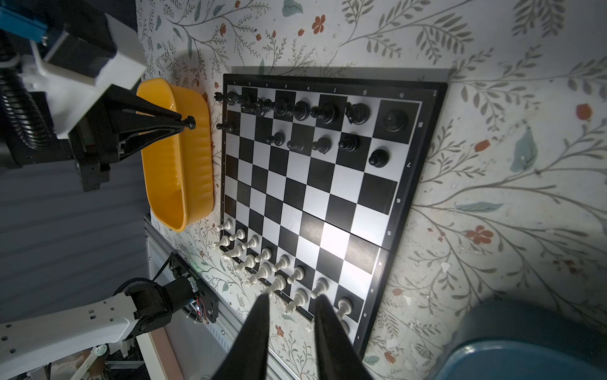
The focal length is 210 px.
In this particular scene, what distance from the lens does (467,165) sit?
173mm

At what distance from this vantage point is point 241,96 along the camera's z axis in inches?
10.94

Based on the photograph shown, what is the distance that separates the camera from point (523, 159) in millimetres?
154

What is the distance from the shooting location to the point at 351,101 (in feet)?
0.67

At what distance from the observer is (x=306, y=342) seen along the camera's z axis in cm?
32.4

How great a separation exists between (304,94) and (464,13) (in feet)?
0.46

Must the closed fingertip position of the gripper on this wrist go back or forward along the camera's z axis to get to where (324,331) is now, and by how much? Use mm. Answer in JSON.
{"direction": "back", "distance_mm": 24}

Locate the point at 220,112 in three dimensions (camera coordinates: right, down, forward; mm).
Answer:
(-121, -114, 358)

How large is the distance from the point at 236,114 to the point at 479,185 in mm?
288

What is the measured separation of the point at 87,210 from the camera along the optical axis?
574mm

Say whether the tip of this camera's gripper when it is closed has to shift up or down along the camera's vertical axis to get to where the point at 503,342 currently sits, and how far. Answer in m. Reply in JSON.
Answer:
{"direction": "down", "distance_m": 0.036}

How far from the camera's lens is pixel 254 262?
0.34 metres

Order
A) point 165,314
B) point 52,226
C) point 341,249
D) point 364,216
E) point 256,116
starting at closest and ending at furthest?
point 364,216 < point 341,249 < point 256,116 < point 165,314 < point 52,226

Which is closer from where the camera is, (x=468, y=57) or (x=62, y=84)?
(x=62, y=84)

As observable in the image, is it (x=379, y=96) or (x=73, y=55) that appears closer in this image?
(x=73, y=55)

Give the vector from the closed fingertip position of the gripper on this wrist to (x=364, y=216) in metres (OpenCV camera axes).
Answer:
(0.074, -0.021, 0.124)

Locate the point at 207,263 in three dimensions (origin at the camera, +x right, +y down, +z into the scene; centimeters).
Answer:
(-19.0, 16.4, 47.6)

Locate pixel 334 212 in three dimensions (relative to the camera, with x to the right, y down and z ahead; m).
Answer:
(0.046, 0.029, 0.238)

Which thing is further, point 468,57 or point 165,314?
point 165,314

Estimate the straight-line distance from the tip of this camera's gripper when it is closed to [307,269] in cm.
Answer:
18.9

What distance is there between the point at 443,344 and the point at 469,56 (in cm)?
24.1

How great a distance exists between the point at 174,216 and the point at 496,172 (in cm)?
48.5

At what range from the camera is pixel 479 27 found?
156 millimetres

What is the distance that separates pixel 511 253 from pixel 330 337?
18.7 centimetres

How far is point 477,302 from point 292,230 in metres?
0.19

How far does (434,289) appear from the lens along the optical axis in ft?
0.67

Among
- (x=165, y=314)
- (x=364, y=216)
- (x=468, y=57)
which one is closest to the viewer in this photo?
(x=468, y=57)
